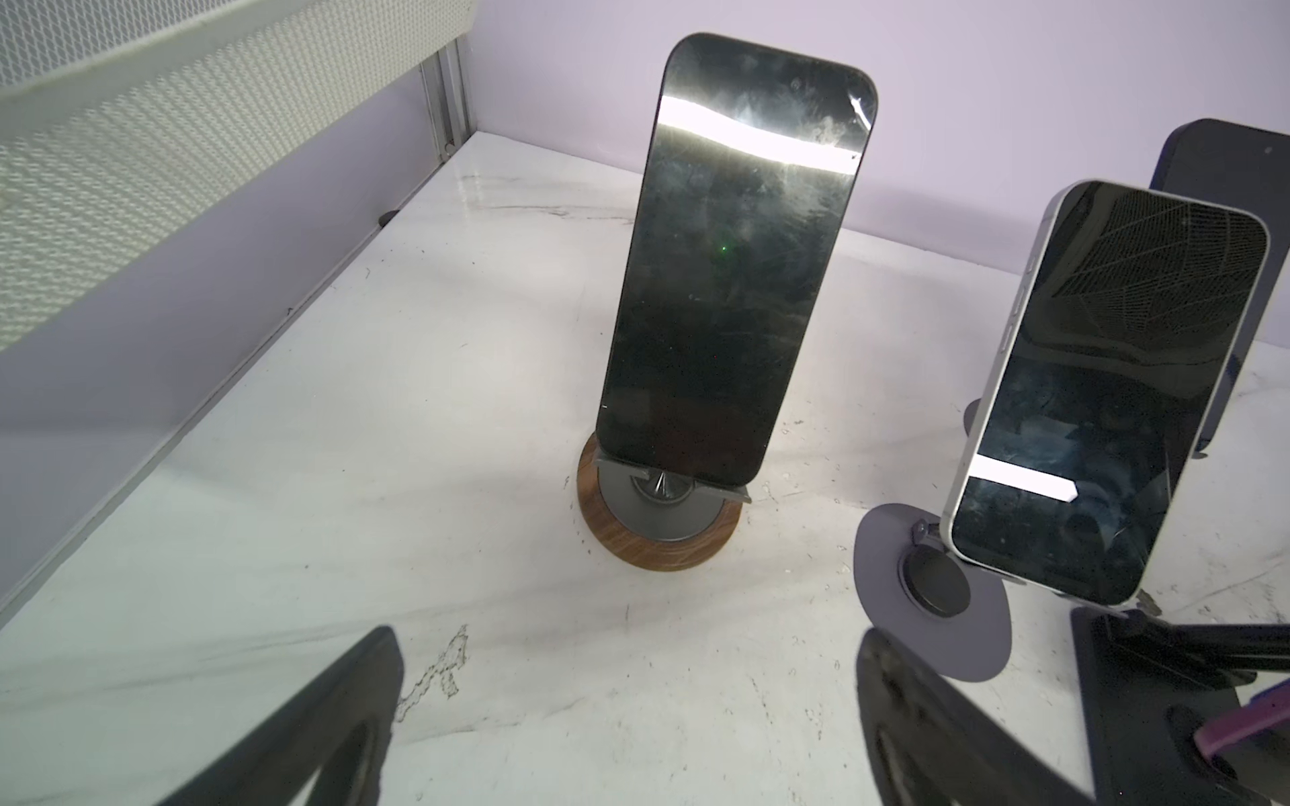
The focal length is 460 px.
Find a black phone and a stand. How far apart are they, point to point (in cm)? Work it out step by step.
Black phone: pixel (763, 119), depth: about 15.2 cm
Stand: pixel (934, 600), depth: about 23.4 cm
Difference across the image: about 21.6 cm
Depth difference = 23.4 - 15.2 = 8.2 cm
Straight-line distance = sqrt(difference across the image^2 + depth difference^2) = sqrt(21.6^2 + 8.2^2) = 23.1 cm
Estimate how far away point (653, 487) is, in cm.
24.6
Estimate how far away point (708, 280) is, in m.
0.170
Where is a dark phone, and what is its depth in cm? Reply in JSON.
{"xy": [1135, 297], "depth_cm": 17.3}
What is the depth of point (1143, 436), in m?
0.174
